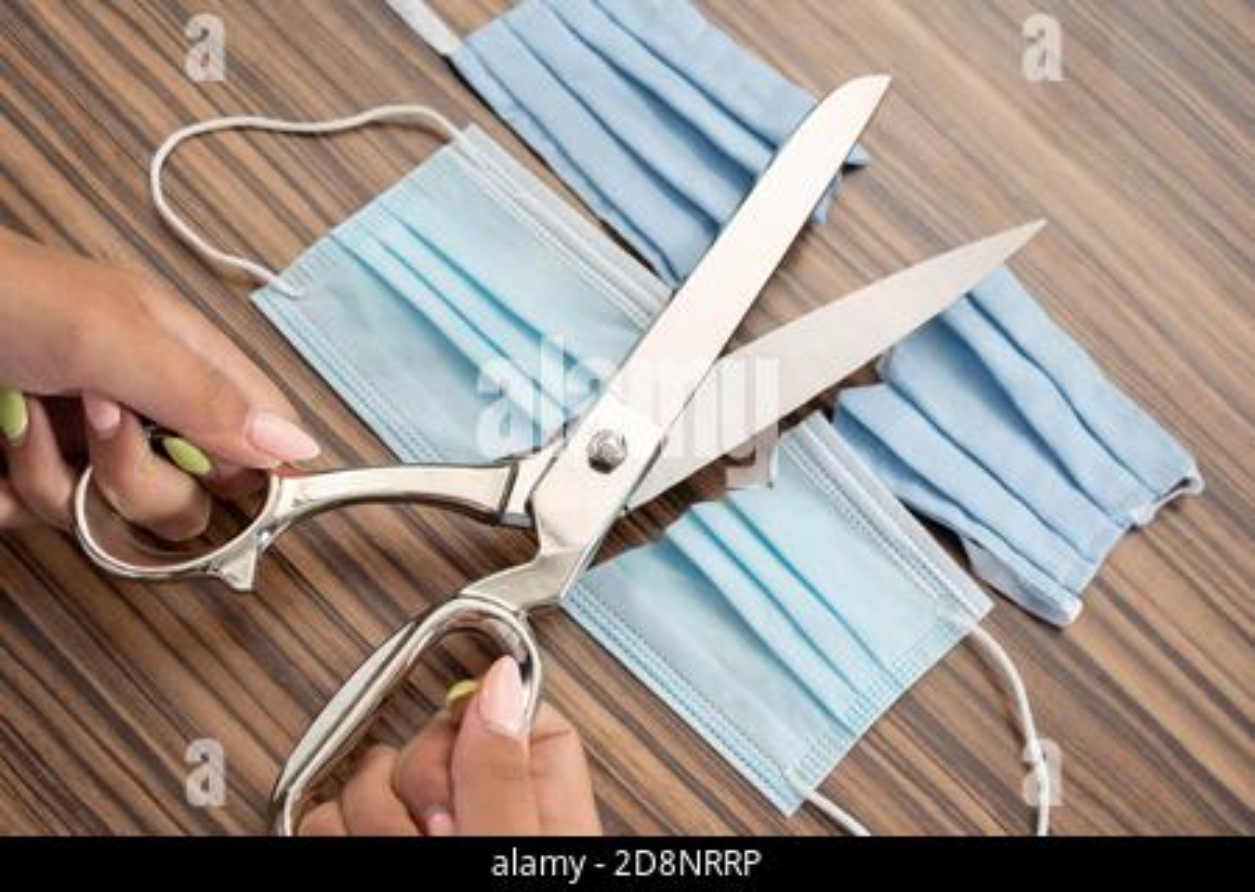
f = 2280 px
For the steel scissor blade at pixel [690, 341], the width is 0.022 m.
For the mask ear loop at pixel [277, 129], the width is 0.062 m.
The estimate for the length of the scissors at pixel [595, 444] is 0.289 m.
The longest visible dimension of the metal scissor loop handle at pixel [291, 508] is 0.136 m.
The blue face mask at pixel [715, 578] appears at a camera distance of 0.730 m.
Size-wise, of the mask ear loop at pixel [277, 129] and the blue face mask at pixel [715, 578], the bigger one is the blue face mask.
